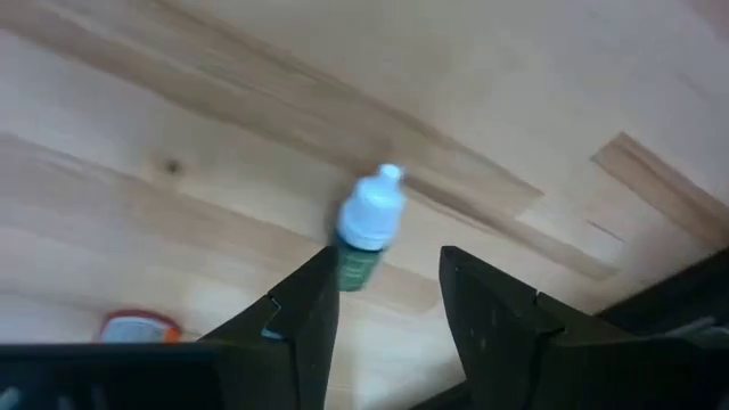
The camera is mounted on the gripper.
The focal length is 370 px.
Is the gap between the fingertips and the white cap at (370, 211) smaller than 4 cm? yes
